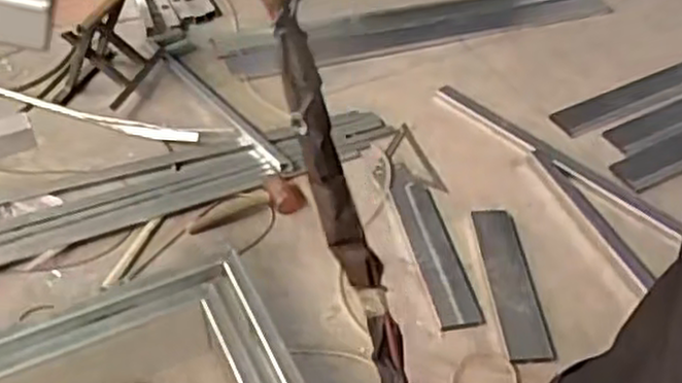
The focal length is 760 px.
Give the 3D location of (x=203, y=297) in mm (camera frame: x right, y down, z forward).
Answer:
(-147, 113, 814)

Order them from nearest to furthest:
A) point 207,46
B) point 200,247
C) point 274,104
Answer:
point 200,247 → point 274,104 → point 207,46

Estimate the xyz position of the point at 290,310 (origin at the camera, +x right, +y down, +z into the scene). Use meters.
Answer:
(-0.112, 0.261, 1.674)

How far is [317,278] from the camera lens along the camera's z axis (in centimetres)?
172.7

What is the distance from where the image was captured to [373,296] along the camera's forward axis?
1008 mm

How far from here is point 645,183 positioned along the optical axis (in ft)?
6.37

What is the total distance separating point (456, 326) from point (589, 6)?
1304 mm

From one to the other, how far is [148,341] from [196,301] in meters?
0.07

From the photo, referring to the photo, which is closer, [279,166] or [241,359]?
[241,359]

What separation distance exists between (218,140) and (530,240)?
85.8 centimetres

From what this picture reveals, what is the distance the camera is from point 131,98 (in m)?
2.14

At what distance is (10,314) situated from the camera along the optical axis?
1.72m

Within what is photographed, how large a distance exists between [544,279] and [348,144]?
626mm

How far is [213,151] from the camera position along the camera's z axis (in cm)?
203.8

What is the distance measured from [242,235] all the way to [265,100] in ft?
1.56

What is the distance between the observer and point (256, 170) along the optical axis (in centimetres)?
198.6

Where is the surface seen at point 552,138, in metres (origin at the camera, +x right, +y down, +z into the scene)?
(0.579, -0.145, 2.102)

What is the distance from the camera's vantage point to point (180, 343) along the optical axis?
2.745ft

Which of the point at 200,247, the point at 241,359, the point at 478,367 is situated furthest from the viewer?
the point at 200,247

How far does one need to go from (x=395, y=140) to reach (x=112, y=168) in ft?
2.47

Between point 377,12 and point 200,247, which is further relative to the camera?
point 377,12

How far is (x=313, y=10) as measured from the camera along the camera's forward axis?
2.42 metres

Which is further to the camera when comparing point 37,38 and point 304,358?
point 304,358
